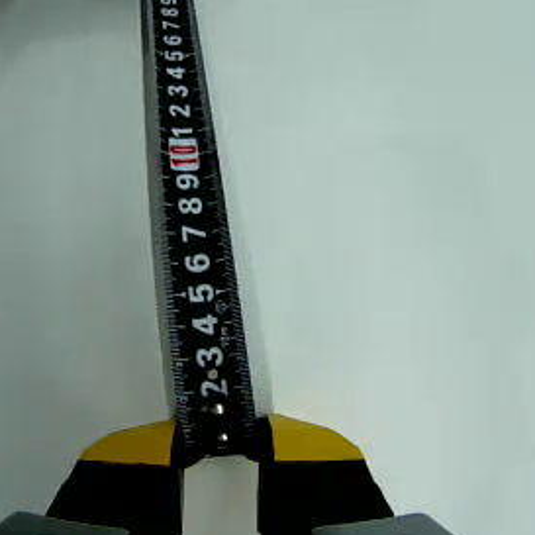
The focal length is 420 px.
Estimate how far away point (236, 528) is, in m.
0.115
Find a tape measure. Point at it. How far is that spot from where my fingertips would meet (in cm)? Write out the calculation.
Where the fingertips would meet: at (233, 404), depth: about 12.5 cm
Tape measure: at (214, 416), depth: about 10.8 cm
Ahead = object depth - fingertip depth = 10.8 - 12.5 = -1.7 cm
Right of the fingertips: about -0.6 cm
Down from the fingertips: about -0.5 cm
Straight-line distance = sqrt(ahead^2 + right^2 + down^2) = sqrt((-1.7)^2 + (-0.6)^2 + (-0.5)^2) = 1.9 cm
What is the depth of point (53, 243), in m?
0.153
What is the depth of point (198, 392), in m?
0.111
